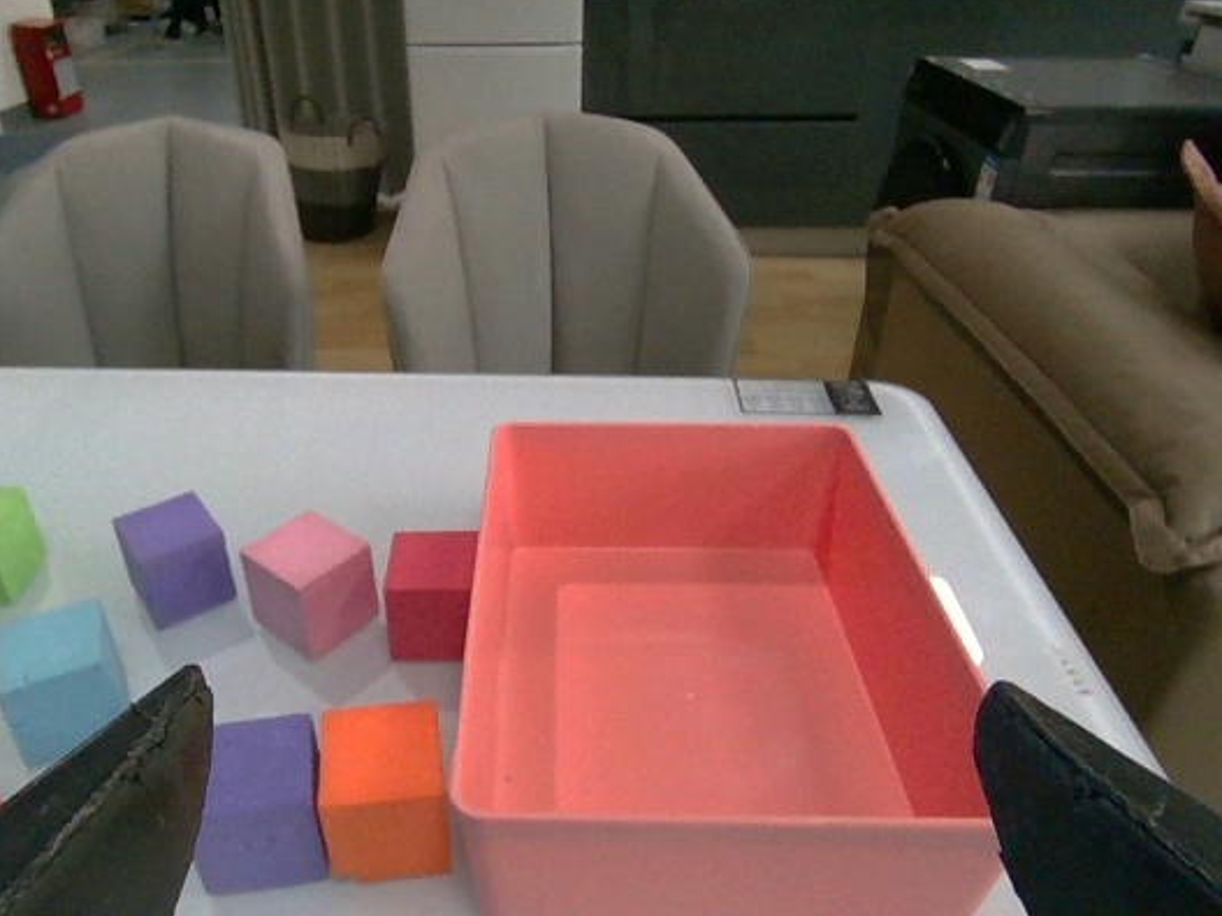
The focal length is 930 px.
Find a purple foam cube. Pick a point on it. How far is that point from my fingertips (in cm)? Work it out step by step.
Where the fingertips would meet: at (590, 707), depth ≈ 10.0 cm
Purple foam cube: at (263, 826), depth ≈ 42.9 cm
Ahead = object depth - fingertip depth = 42.9 - 10.0 = 32.9 cm
Right of the fingertips ≈ -12.7 cm
Down from the fingertips ≈ 13.0 cm
Straight-line distance = √(ahead² + right² + down²) = √(32.9² + (-12.7)² + 13.0²) = 37.6 cm
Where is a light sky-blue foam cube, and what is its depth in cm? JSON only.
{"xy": [61, 675], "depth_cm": 50.2}
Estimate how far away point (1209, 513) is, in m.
0.880
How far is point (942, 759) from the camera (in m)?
0.455
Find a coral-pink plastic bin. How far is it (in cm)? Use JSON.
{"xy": [719, 699], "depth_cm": 55.8}
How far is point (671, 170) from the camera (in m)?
1.055
